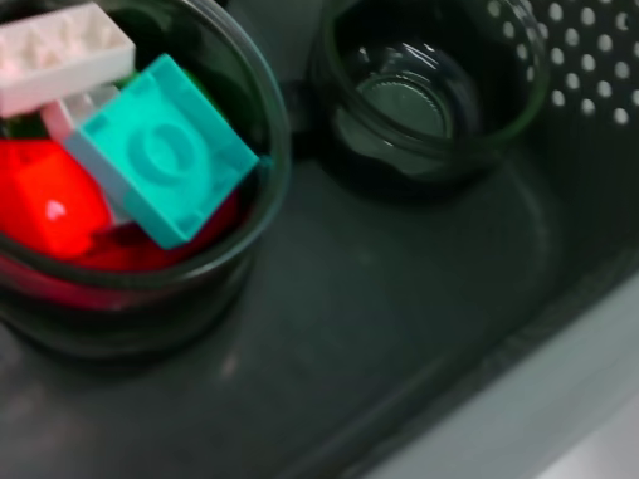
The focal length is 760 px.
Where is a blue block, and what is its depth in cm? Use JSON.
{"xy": [164, 154], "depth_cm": 17.4}
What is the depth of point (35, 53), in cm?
16.7
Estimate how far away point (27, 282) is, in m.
0.148
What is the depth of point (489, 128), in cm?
27.3
